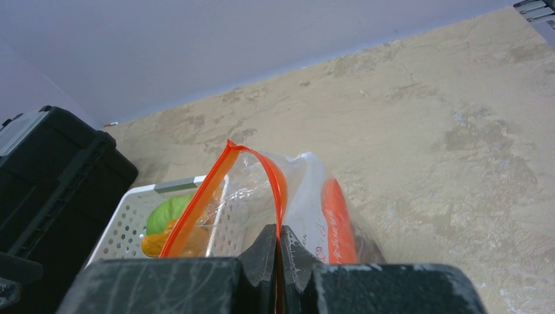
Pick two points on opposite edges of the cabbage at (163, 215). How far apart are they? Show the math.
Physical size ≈ 7.5 cm
Endpoints: (146, 231), (189, 194)
Size in the image = √((189 - 146)² + (231 - 194)²) = 57 px
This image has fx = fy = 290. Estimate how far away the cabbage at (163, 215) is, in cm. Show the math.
Depth = focal length · physical size / size in the image = 290 · 7.5 / 57 = 38.2 cm
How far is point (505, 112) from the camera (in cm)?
39.1
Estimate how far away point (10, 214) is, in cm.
43.9
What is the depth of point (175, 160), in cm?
63.2
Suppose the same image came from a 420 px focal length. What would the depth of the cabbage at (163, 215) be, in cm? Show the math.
Depth = focal length · physical size / size in the image = 420 · 7.5 / 57 = 55.3 cm
